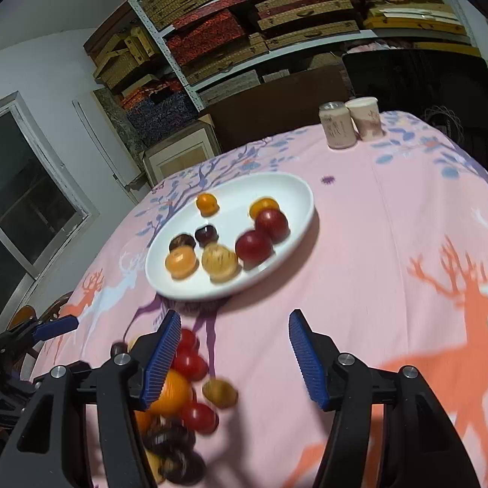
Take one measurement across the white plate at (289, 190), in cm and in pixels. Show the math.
Real size: about 24.2 cm
Edge pixels: (150, 284), (311, 190)
Apparent size = sqrt((311 - 150)^2 + (284 - 190)^2) = 186 px
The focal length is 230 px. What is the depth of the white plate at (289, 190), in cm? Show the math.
Depth = focal length * real size / apparent size = 230 * 24.2 / 186 = 29.9 cm
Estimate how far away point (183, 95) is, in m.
1.259
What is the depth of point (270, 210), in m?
0.264
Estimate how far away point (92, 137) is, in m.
1.247
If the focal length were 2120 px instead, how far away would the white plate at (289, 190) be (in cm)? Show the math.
Depth = focal length * real size / apparent size = 2120 * 24.2 / 186 = 275.8 cm
